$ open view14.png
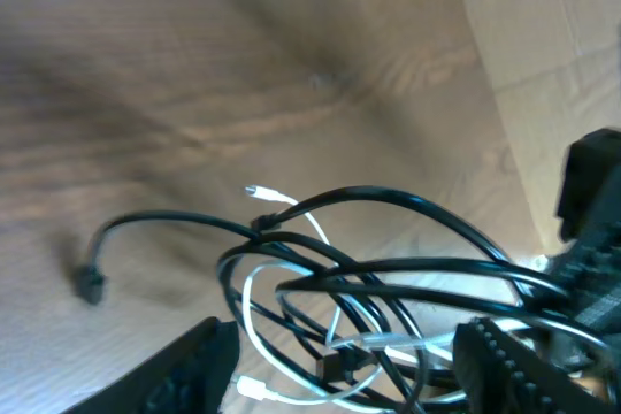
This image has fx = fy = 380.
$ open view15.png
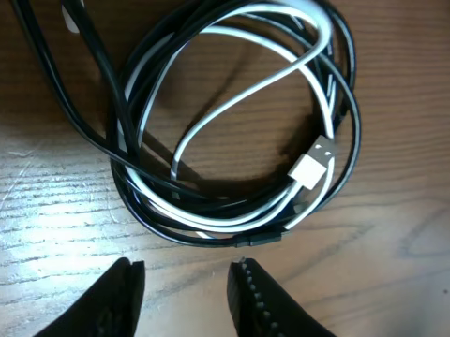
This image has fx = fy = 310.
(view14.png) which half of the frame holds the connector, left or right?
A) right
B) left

B

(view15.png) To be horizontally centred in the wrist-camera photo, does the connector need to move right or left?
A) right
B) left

B

